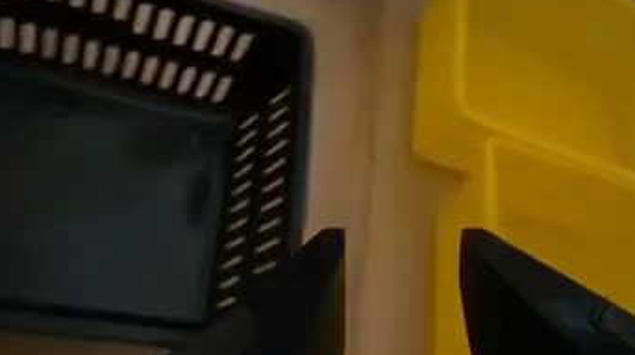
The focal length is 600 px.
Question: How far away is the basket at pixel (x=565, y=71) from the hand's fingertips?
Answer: 0.280 meters from the fingertips.

